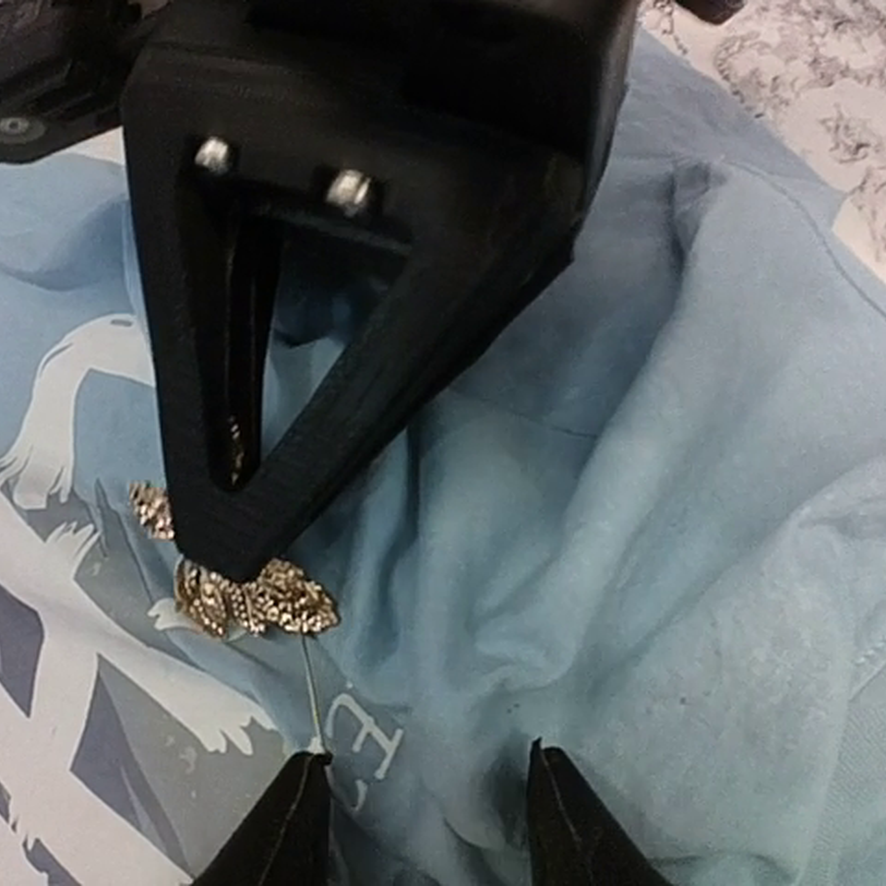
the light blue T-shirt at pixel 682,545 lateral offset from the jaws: 0.044 meters to the right.
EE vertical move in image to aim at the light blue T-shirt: Up.
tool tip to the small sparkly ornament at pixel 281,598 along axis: 0.028 meters.
